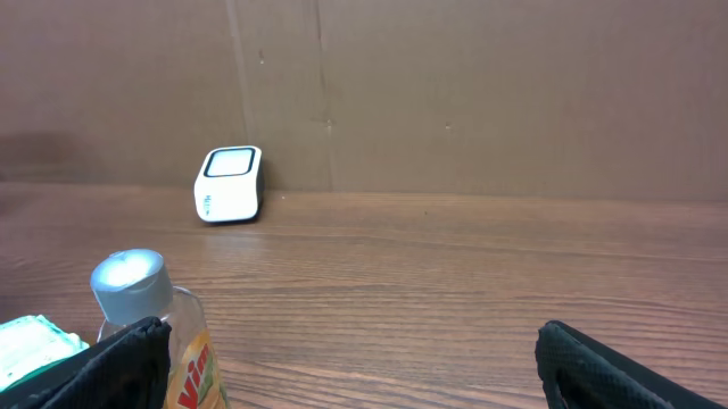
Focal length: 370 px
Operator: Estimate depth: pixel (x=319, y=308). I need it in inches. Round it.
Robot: About 15 in.
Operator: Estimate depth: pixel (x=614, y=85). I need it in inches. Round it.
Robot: About 20 in.
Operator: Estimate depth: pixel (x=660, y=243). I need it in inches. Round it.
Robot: About 18 in.
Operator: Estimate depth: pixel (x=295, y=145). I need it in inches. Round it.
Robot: About 25 in.
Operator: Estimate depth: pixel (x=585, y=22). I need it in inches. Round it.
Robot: About 19 in.
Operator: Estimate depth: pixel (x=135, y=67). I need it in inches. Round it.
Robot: About 25 in.
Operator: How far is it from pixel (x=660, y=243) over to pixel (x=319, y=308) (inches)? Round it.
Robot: About 17 in.
